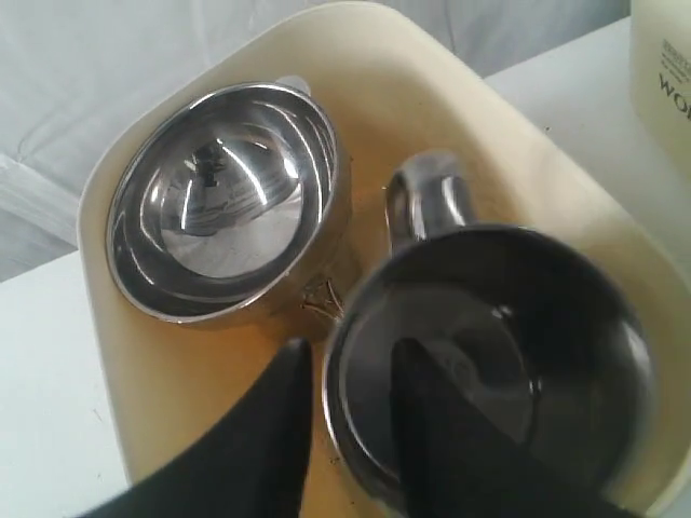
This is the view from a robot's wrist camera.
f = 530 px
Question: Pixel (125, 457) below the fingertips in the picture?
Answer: Yep

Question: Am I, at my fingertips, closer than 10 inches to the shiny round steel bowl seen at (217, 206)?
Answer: Yep

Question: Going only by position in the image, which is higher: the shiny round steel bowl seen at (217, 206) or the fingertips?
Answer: The shiny round steel bowl seen at (217, 206)

